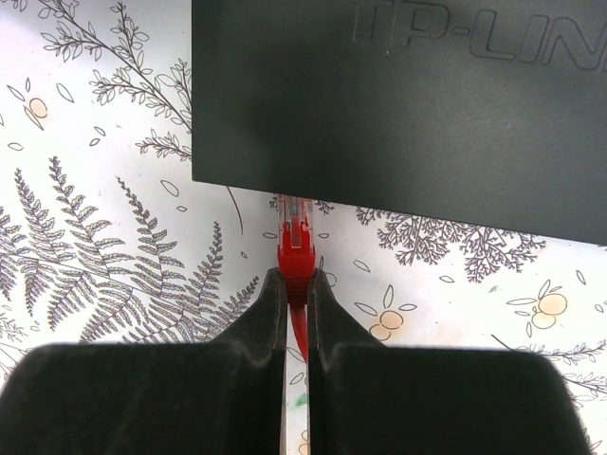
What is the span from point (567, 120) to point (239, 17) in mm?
88

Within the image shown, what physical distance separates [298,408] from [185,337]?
0.212 feet

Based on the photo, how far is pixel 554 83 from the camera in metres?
0.09

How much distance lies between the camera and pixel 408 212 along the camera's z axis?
0.11m

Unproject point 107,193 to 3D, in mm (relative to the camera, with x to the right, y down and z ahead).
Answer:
(-81, -16, 153)

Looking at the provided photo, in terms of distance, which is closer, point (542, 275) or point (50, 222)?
point (542, 275)

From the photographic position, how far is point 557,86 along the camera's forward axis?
0.09 m

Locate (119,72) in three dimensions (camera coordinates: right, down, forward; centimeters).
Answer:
(-6.6, -5.7, 13.3)

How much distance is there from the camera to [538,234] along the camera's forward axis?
0.11 m

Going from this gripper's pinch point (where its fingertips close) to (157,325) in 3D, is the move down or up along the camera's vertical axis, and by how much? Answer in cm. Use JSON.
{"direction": "down", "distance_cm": 2.5}

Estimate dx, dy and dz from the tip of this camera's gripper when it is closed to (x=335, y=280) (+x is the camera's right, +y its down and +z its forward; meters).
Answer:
(0.014, 0.001, 0.002)

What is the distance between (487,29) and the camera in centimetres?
8.9

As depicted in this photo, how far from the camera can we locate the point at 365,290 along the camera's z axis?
151mm

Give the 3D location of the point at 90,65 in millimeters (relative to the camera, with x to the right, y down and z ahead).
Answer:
(-77, -60, 133)

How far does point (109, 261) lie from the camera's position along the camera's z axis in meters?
0.17

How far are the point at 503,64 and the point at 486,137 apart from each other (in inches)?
0.70

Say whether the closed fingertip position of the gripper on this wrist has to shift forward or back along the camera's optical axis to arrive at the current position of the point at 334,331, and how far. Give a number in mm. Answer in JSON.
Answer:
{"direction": "back", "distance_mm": 63}

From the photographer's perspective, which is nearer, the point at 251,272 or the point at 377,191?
the point at 377,191

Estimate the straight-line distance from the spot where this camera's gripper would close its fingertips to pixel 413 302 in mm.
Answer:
46

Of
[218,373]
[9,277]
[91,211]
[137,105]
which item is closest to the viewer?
[218,373]

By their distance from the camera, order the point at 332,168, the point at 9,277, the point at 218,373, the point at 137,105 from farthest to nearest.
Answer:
1. the point at 9,277
2. the point at 137,105
3. the point at 332,168
4. the point at 218,373

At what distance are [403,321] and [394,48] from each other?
0.10 meters

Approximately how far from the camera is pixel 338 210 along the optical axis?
14.0cm

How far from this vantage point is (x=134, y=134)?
0.14m

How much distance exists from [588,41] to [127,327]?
7.88 inches

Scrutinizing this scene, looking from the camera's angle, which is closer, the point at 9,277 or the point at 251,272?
the point at 251,272

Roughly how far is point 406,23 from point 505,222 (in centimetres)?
6.1
